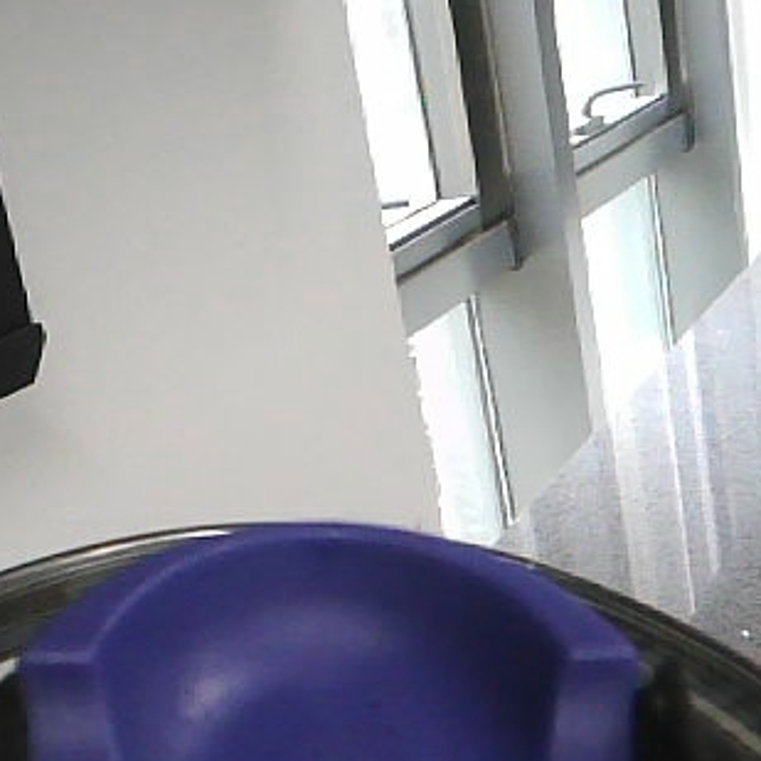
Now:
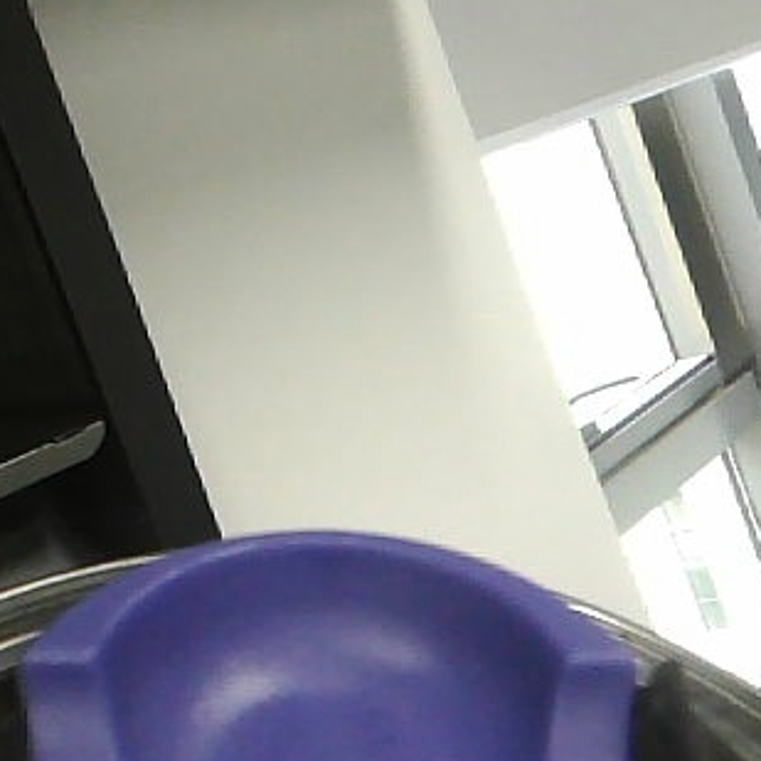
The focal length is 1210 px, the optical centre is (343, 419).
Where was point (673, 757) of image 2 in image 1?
on the gripper
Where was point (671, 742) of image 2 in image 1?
on the gripper
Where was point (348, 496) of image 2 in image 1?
[147, 235]
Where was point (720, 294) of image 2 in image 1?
[491, 137]
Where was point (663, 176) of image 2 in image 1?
out of view
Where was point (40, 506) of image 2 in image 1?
out of view
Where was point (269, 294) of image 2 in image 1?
out of view
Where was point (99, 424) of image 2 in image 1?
out of view
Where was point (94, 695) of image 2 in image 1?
moved
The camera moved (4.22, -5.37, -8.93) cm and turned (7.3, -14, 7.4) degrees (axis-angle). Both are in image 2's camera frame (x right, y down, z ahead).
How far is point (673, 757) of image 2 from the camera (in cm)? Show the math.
Same point in image 1: it moves with the camera, so can't triangulate
Depth ~ 10.3 cm
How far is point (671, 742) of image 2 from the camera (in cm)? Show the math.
Same point in image 1: it moves with the camera, so can't triangulate
Depth ~ 10.4 cm
